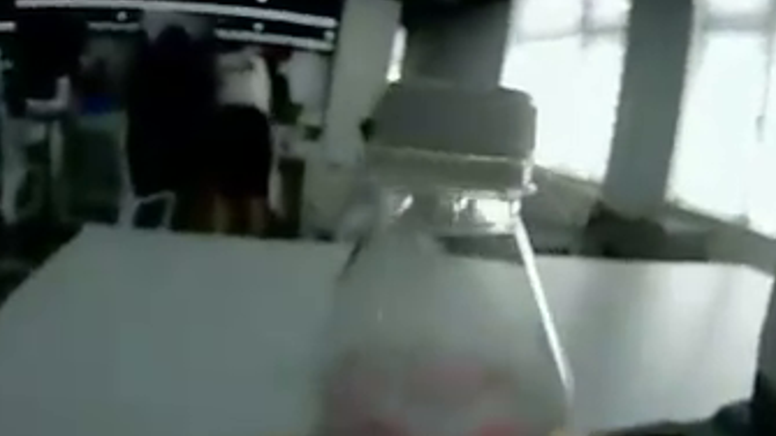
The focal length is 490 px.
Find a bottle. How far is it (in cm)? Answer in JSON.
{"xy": [441, 409], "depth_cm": 8.5}
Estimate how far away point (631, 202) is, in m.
3.00
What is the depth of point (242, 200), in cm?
256.2
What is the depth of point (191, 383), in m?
0.51
